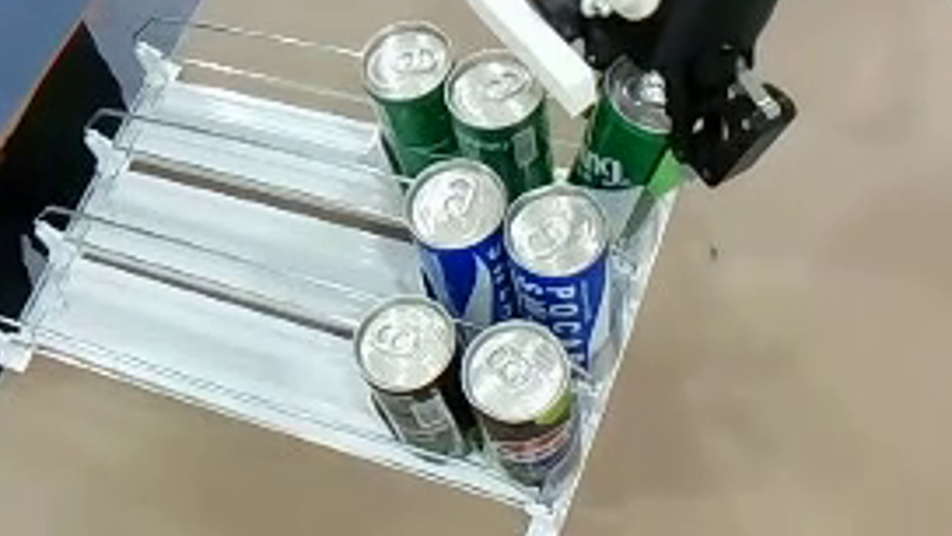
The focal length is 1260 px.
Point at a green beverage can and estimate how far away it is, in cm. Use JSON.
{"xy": [495, 99], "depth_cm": 64.2}
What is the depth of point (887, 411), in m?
0.674
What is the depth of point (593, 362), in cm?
67.5
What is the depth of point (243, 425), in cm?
75.2
